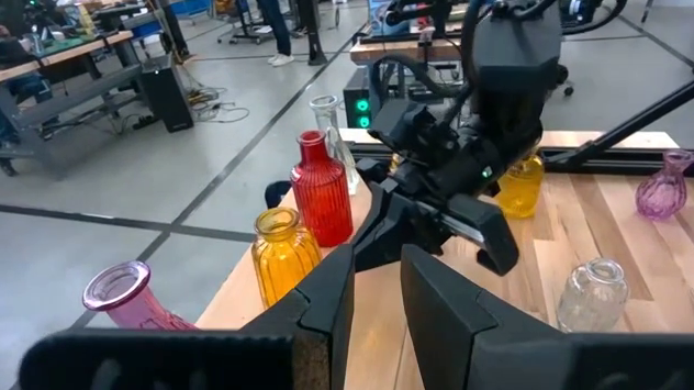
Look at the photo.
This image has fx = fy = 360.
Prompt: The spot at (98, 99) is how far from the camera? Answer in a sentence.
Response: Measured from the camera, the spot at (98, 99) is 12.5 ft away.

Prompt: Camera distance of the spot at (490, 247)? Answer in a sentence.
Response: Along the camera's viewing axis, the spot at (490, 247) is 0.7 ft out.

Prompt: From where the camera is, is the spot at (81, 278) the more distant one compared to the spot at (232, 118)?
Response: no

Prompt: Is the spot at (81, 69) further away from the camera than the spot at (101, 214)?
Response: yes

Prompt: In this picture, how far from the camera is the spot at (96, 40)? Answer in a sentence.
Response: The z-distance from the camera to the spot at (96, 40) is 10.3 ft.

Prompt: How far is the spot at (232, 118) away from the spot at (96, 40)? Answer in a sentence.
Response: Taking depth into account, the spot at (232, 118) and the spot at (96, 40) are 4.3 ft apart.

